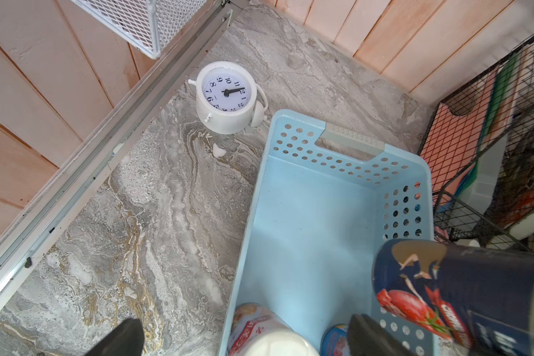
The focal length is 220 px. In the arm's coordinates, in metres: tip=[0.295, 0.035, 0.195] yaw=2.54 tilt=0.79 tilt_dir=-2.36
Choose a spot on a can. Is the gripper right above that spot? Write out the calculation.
Can: at (484, 296)
Spot straight below the gripper: (218, 291)
Gap right in the image ≈ 0.146 m
Gap up in the image ≈ 0.006 m (as if seen from straight overhead; perspective puts the point's pixel below the landing spot)
Image right, in the arm's axes = (cos(yaw), sin(yaw)) = (cos(2.54), sin(2.54)) = (-0.824, 0.566)
Image up, in the arm's axes = (-sin(yaw), cos(yaw)) = (-0.566, -0.824)
Move = gap right × image right + gap up × image up = 0.146 × (-0.824, 0.566) + 0.006 × (-0.566, -0.824) = (-0.124, 0.078) m
Target = tip + move = (0.295, 0.035) + (-0.124, 0.078) = (0.171, 0.113) m
Distance to move = √((-0.124)² + 0.078²) = 0.146 m
Lined up (within 0.02 m)? 0.146 ≥ 0.02, so no
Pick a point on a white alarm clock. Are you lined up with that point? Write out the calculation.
White alarm clock: at (228, 107)
Spot straight below the gripper: (218, 291)
Gap right in the image ≈ 0.005 m
Gap up in the image ≈ 0.226 m
Image right, in the arm's axes = (cos(yaw), sin(yaw)) = (cos(2.54), sin(2.54)) = (-0.824, 0.566)
Image up, in the arm's axes = (-sin(yaw), cos(yaw)) = (-0.566, -0.824)
Move = gap right × image right + gap up × image up = 0.005 × (-0.824, 0.566) + 0.226 × (-0.566, -0.824) = (-0.132, -0.183) m
Target = tip + move = (0.295, 0.035) + (-0.132, -0.183) = (0.163, -0.148) m
Distance to move = √((-0.132)² + (-0.183)²) = 0.226 m
Lined up (within 0.02 m)? 0.226 ≥ 0.02, so no
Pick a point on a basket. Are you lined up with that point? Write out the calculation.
Basket: at (332, 204)
Spot straight below the gripper: (218, 291)
Gap right in the image ≈ 0.166 m
Gap up in the image ≈ 0.110 m
Image right, in the arm's axes = (cos(yaw), sin(yaw)) = (cos(2.54), sin(2.54)) = (-0.824, 0.566)
Image up, in the arm's axes = (-sin(yaw), cos(yaw)) = (-0.566, -0.824)
Move = gap right × image right + gap up × image up = 0.166 × (-0.824, 0.566) + 0.110 × (-0.566, -0.824) = (-0.199, 0.003) m
Target = tip + move = (0.295, 0.035) + (-0.199, 0.003) = (0.096, 0.038) m
Distance to move = √((-0.199)² + 0.003²) = 0.199 m
Lined up (within 0.02 m)? 0.199 ≥ 0.02, so no
